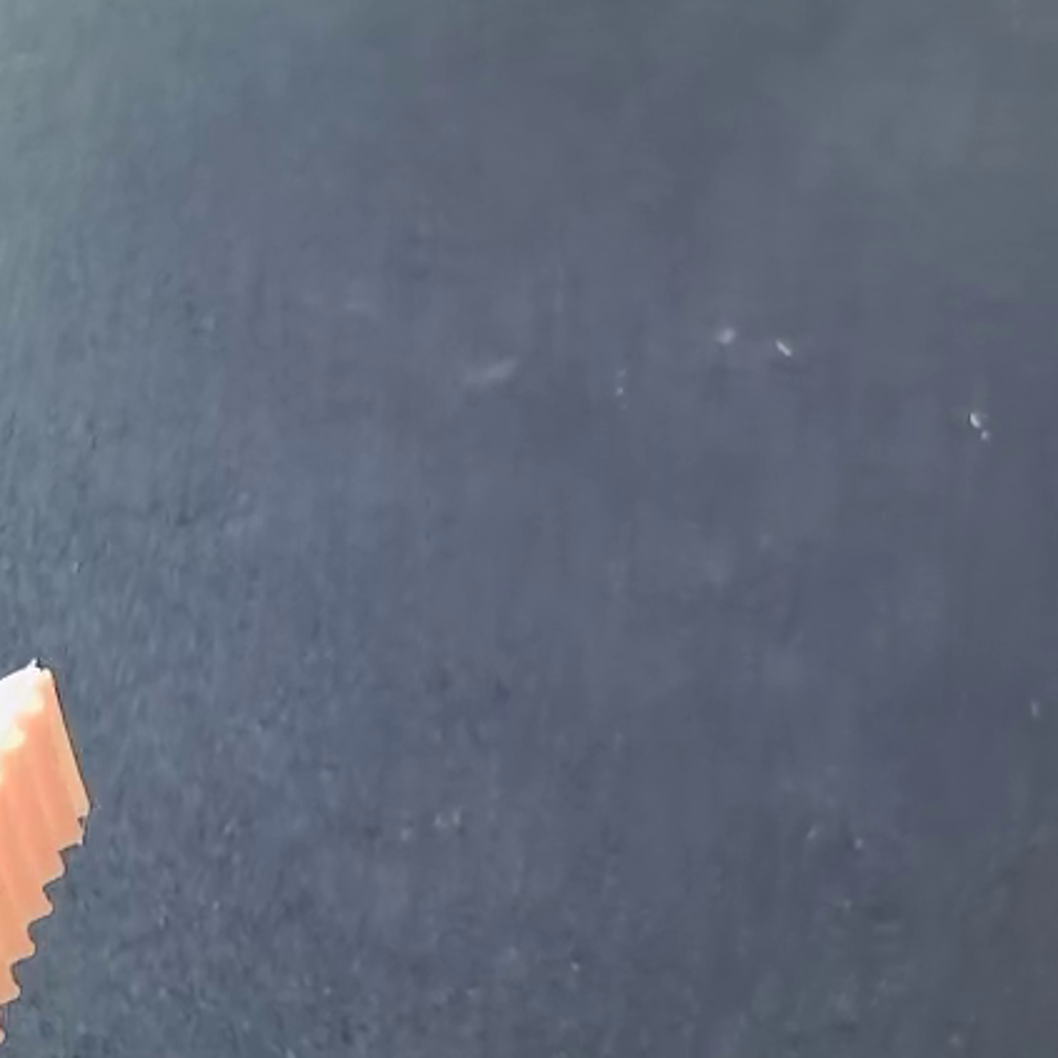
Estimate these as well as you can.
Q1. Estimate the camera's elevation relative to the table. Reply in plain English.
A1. The camera is 33.8 centimetres above the table.

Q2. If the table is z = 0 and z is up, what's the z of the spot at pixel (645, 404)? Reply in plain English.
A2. The spot at pixel (645, 404) is 0.0 centimetres above the table.

